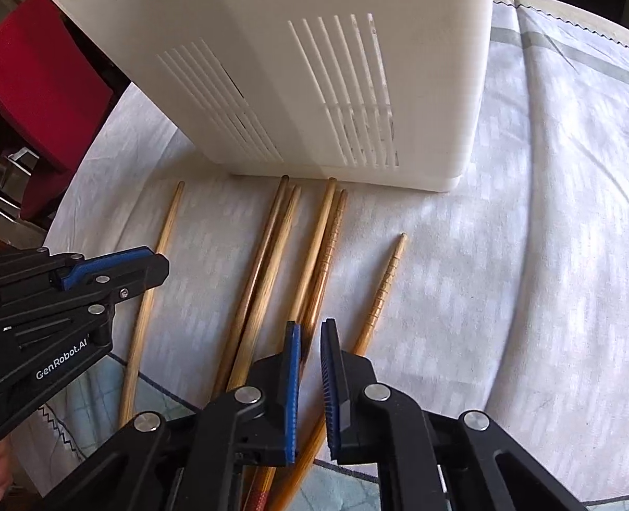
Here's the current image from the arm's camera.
- farther from camera: point (571, 209) or point (501, 154)?
- Point (501, 154), I'd say.
- I'd like the distance from the camera to the white slotted utensil holder located at (307, 51). (in millimetres)
- That's 80 millimeters.
- Which is the closer of the two, point (147, 383) or point (360, 472)?
- point (360, 472)
- Point (112, 161) or point (345, 500): which one is nearer the camera?
- Looks like point (345, 500).
- What's the straight distance from the white slotted utensil holder located at (307, 51) over to point (571, 209) (millimetres)?
- approx 138 millimeters
- From where this photo was taken, how far away is point (241, 358) (millimetres)?
- The depth is 140 millimeters.
